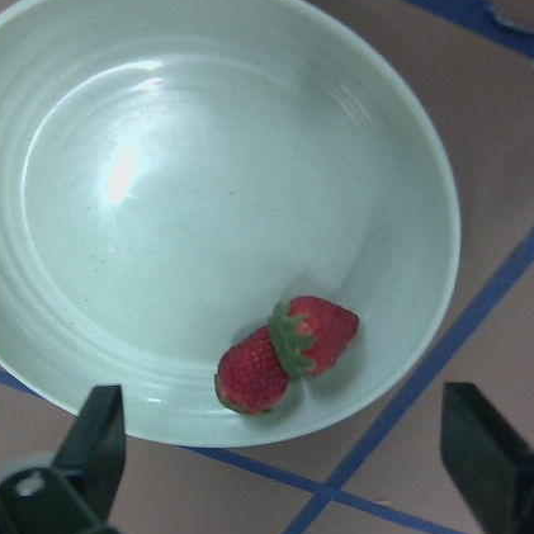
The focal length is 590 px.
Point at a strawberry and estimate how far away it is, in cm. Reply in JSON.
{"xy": [312, 330], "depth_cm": 22.1}
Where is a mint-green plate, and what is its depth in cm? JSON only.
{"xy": [162, 152], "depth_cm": 21.3}
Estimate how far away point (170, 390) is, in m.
0.271
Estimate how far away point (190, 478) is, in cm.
32.7
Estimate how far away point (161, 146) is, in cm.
21.1
